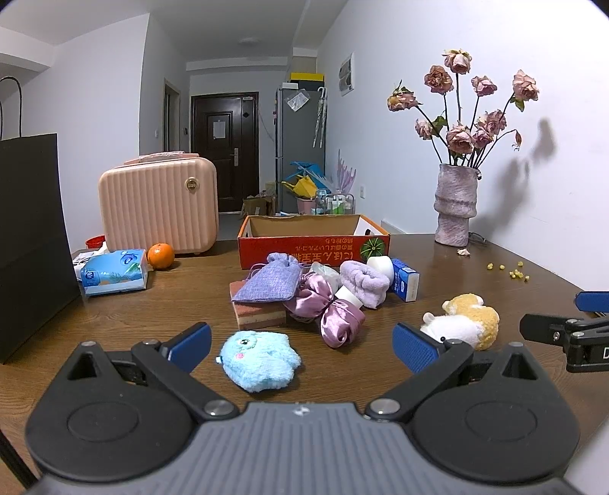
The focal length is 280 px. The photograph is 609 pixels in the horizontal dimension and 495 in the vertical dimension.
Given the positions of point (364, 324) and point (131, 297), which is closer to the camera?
point (364, 324)

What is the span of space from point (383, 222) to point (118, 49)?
3096 millimetres

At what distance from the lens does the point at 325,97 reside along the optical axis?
290.3 centimetres

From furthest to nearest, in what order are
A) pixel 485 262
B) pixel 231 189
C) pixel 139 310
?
pixel 231 189
pixel 485 262
pixel 139 310

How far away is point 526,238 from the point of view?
67.0 centimetres

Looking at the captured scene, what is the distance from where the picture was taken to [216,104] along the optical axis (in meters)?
4.235

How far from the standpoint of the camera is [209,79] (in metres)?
4.020

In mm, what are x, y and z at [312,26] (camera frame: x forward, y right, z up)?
(2505, 108, 2625)

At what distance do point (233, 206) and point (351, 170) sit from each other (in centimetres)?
307.6

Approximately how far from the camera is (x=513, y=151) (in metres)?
0.676

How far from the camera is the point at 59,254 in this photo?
382 mm

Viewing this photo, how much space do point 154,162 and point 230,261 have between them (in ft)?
1.002

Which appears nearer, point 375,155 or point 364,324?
point 364,324

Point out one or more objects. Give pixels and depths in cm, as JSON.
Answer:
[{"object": "table", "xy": [114, 316], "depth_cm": 39.4}, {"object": "blue plush", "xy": [259, 360], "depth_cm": 27.9}]

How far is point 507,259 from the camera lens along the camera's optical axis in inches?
26.31

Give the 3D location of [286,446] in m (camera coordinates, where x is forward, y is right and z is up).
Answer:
(0.047, -0.003, -0.038)

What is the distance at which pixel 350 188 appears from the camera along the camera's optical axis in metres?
2.365

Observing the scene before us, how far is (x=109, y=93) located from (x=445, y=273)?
3201mm
